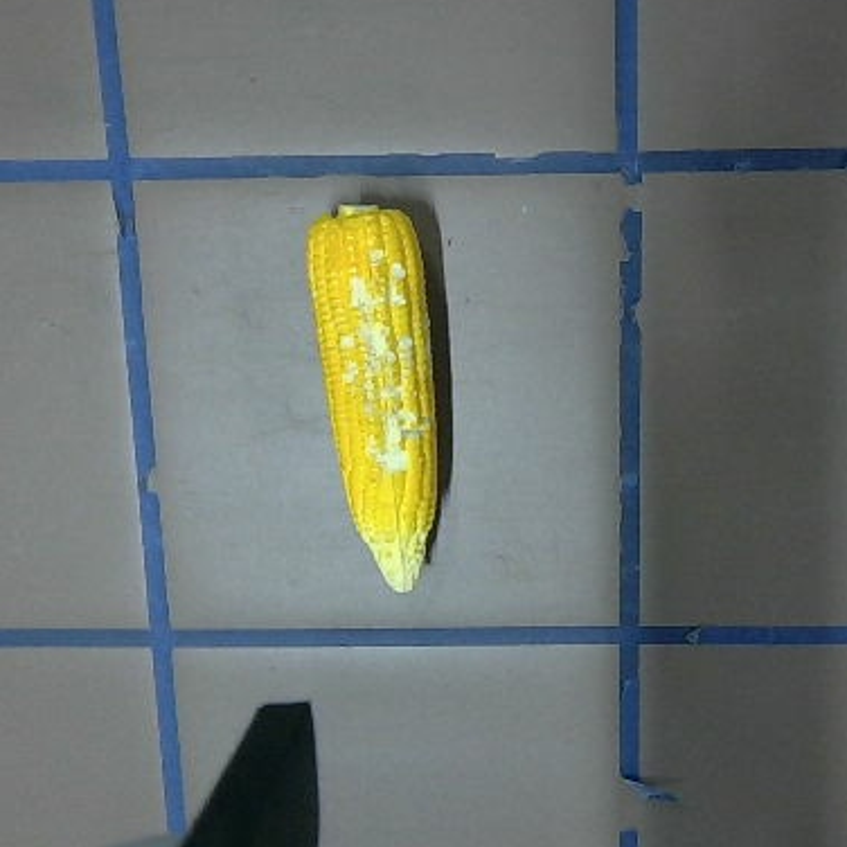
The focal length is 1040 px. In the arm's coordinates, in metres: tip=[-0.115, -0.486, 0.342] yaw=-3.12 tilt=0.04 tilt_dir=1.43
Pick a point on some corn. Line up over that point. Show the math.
Corn: pixel (366, 264)
Spot straight below the gripper: (579, 360)
Error right in the picture ~ -0.092 m
Error up in the picture ~ 0.051 m
Picture right, in the arm's axes = (cos(yaw), sin(yaw)) = (cos(-3.12), sin(-3.12)) = (-1.000, -0.022)
Picture up, in the arm's axes = (-sin(yaw), cos(yaw)) = (0.022, -1.000)
Move = error right * picture right + error up * picture up = -0.092 * (-1.000, -0.022) + 0.051 * (0.022, -1.000) = (0.093, -0.049) m
New position = tip + move = (-0.115, -0.486) + (0.093, -0.049) = (-0.022, -0.535) m
Length of the move = sqrt(0.093**2 + (-0.049)**2) = 0.105 m
Already lined up (within 0.02 m)? 0.105 >= 0.02, so no
